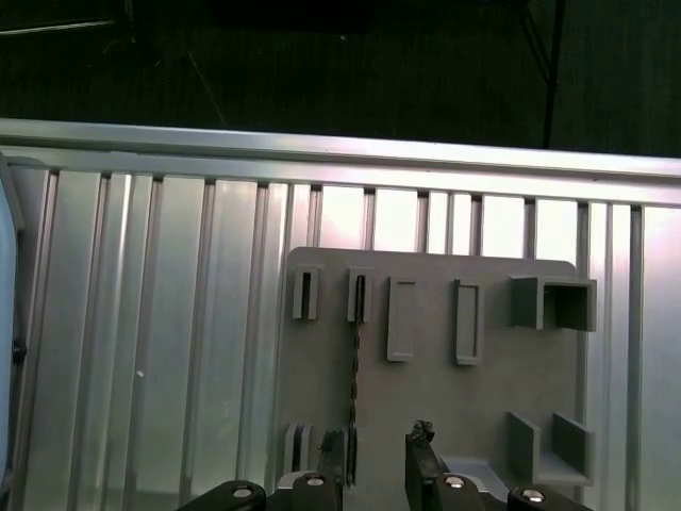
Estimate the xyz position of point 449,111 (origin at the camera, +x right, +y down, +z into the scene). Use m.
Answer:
(0.278, -0.376, 1.054)

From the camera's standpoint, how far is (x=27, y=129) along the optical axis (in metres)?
0.307

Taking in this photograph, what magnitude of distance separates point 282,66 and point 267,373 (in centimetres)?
96.7

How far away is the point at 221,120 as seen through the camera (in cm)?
105.7

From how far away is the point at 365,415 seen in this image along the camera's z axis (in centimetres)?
29.6

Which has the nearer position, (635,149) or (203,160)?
(203,160)

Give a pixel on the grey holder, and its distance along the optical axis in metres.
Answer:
[425,404], 0.296 metres

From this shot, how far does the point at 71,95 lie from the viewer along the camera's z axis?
1.068 meters

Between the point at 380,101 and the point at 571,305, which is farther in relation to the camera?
the point at 380,101

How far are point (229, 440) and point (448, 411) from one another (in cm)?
15.7

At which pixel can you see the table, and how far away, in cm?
[160, 351], 30.2 cm

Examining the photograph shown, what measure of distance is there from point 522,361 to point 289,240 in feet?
0.616

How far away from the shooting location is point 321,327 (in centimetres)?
29.9

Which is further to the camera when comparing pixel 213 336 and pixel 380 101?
pixel 380 101

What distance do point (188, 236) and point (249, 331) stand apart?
0.082 meters

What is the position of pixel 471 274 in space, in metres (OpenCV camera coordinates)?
(0.095, 0.009, 0.300)

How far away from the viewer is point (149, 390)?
0.301 metres

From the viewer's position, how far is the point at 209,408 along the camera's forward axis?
0.300 metres

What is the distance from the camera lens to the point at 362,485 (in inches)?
11.57
